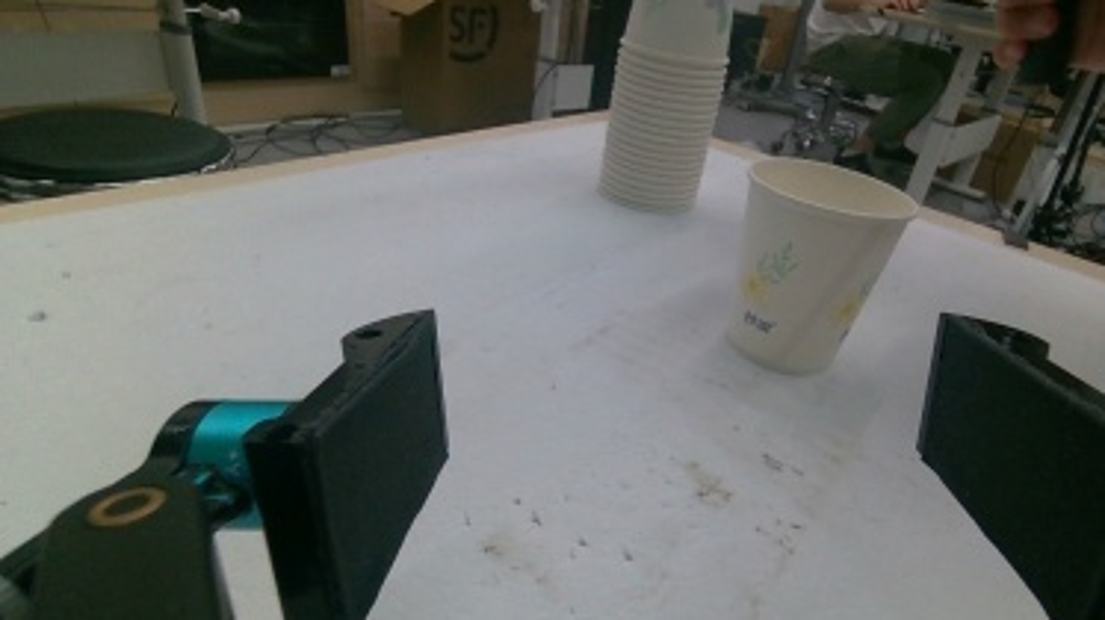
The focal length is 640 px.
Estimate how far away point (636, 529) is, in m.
0.20
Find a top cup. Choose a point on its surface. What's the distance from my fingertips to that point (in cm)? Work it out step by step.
Where the fingertips would meet: pixel (681, 384), depth: about 11.4 cm
Top cup: pixel (692, 31), depth: about 38.4 cm
Forward = object depth - fingertip depth = 38.4 - 11.4 = 27.0 cm
Right of the fingertips: about 3.0 cm
Down from the fingertips: about -19.4 cm
Straight-line distance = sqrt(forward^2 + right^2 + down^2) = sqrt(27.0^2 + 3.0^2 + (-19.4)^2) = 33.4 cm
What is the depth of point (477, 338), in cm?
27.7
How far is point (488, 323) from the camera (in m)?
0.29
